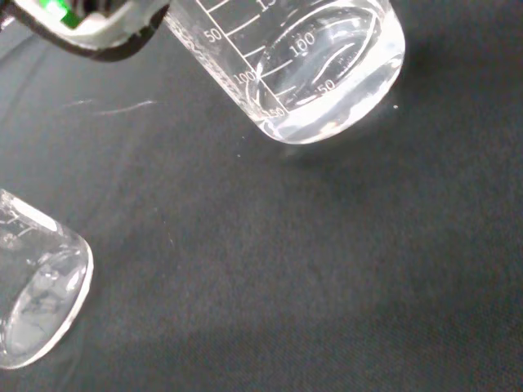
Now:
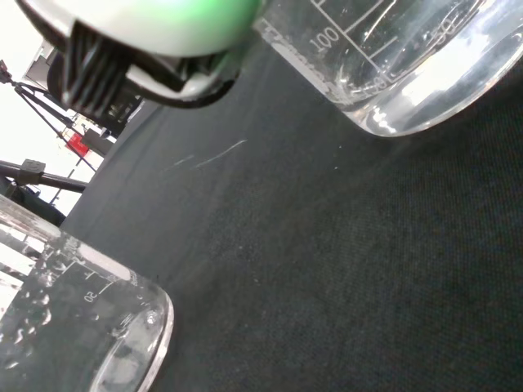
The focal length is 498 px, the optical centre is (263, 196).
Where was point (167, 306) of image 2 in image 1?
[87, 252]
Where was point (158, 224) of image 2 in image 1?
[61, 166]
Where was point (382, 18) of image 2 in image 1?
[287, 70]
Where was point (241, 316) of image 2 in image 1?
[159, 268]
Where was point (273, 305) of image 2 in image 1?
[186, 263]
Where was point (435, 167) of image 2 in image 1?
[311, 177]
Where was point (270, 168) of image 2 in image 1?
[180, 139]
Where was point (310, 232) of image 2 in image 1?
[217, 208]
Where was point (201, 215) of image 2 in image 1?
[111, 168]
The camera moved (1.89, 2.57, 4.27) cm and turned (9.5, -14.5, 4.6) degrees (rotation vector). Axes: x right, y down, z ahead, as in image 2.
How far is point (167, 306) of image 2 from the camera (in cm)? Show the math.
In image 1: (87, 252)
Lens distortion: small
Corrected for the turn = (87, 252) rotated by (-9.5, 14.5, -4.6) degrees = (224, 342)
Parallax in x = 224 − 167 = 57 px
Pixels from centre = 224 − 263 = -39 px
Depth = (focal length × move right − pixels from centre × move ahead) / parallax = (498 × 1.89 − (-39) × 4.27) / 57 = (941.22 − (-166.53)) / 57 = 1107.75 / 57 = 19.4 cm
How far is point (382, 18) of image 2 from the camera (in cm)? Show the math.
In image 1: (287, 70)
Lens distortion: small
Corrected for the turn = (287, 70) rotated by (-9.5, 14.5, -4.6) degrees = (408, 145)
Parallax in y = 145 − 18 = 127 px
Pixels from centre = 145 − 196 = -51 px
Depth = (focal length × move down − pixels from centre × move ahead) / parallax = (498 × 2.57 − (-51) × 4.27) / 127 = (1279.86 − (-217.77)) / 127 = 1497.63 / 127 = 11.8 cm
